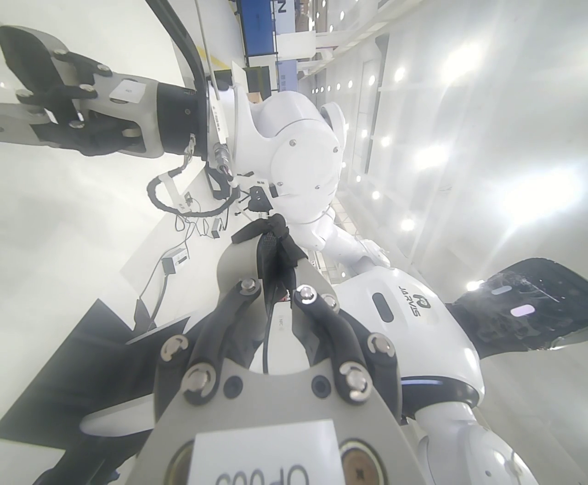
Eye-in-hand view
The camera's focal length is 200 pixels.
distant one of point (502,372), point (411,136) = point (411,136)
point (443,290) camera depth = 4.0 metres
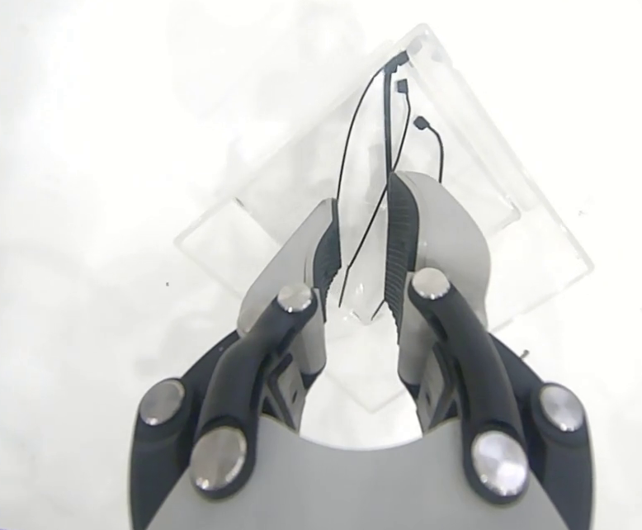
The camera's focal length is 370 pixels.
distant one of point (459,419), point (295,164) = point (295,164)
point (381,393) camera depth = 0.2 metres
